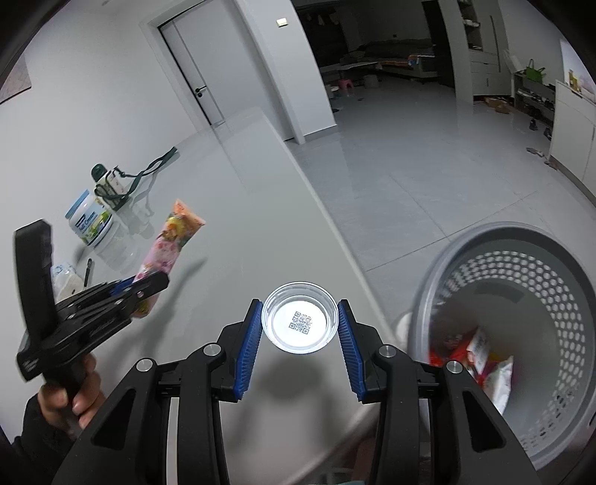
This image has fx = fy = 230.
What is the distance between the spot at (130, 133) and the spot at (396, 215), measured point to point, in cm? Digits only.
188.1
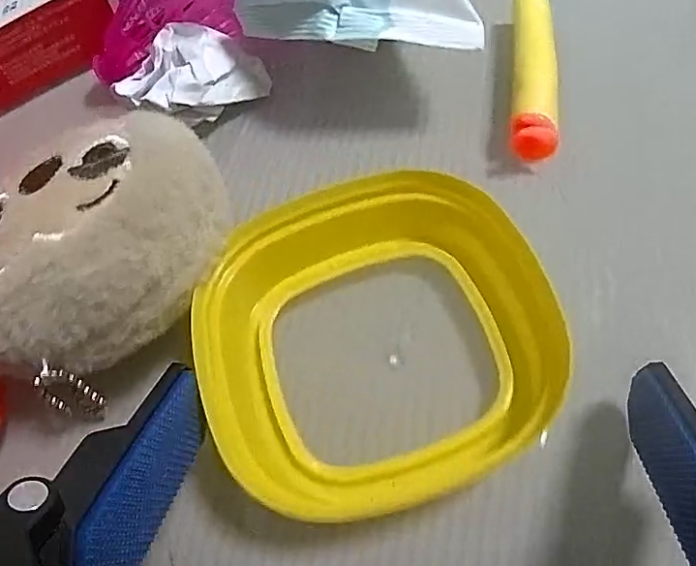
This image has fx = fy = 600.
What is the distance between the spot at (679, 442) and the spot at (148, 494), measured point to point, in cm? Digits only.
8.9
